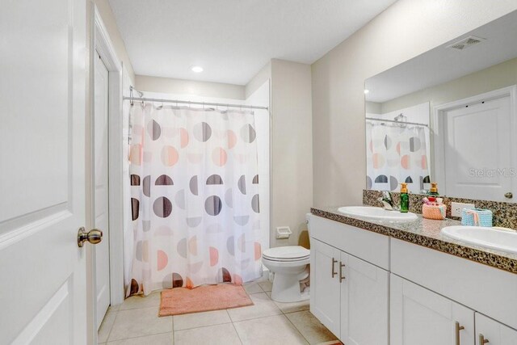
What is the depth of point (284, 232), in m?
2.888
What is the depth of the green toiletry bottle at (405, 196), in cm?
191.9
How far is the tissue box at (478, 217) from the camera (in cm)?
141.2
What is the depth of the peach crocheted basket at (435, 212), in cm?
162.4
